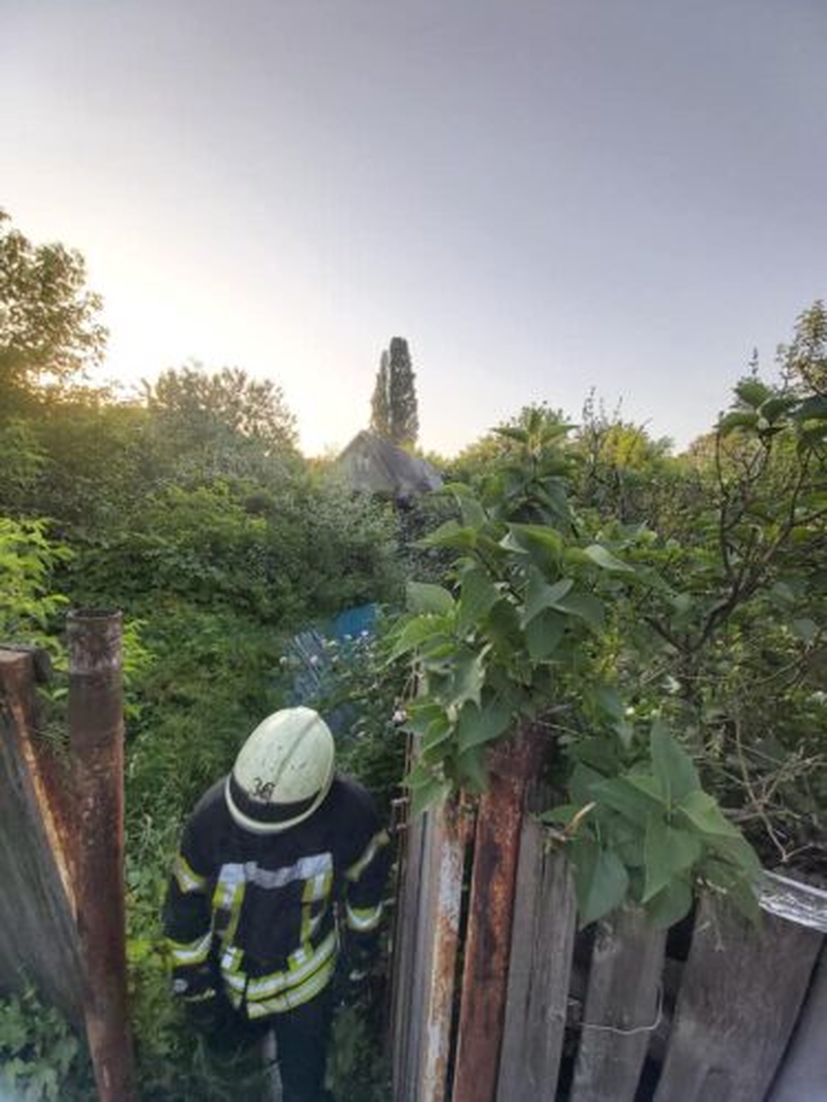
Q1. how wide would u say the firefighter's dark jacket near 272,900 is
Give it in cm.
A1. About 65.0 centimeters, judging by the image.

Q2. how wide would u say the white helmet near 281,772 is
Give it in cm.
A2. About 21.5 centimeters, judging by the image.

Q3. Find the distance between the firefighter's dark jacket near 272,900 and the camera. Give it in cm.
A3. About 157.4 centimeters.

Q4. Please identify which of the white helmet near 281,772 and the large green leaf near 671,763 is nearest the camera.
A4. Closer: the large green leaf

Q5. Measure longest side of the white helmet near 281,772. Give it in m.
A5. I'd put the white helmet near 281,772 at 0.309 meters.

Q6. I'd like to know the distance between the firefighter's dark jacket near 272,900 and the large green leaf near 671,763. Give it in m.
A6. Roughly 1.134 meters in a straight line.

